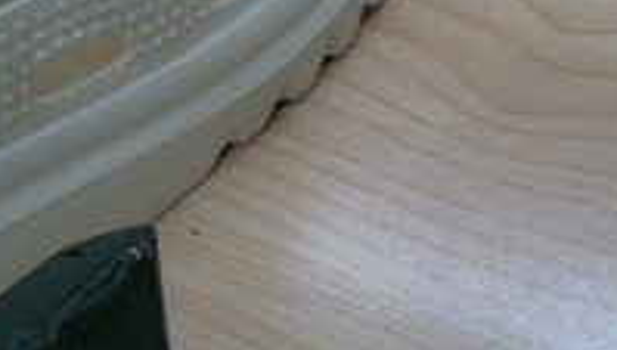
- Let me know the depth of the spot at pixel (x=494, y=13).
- roughly 6.3 in
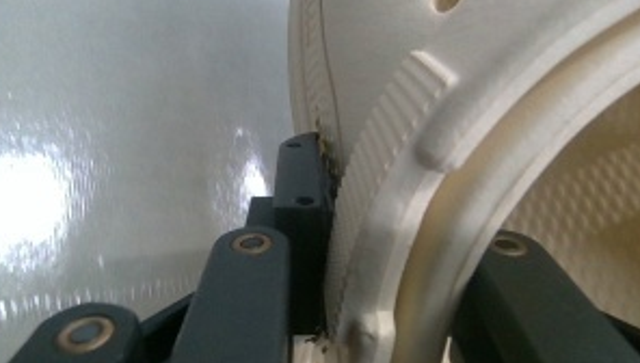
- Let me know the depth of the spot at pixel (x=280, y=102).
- roughly 18.1 in
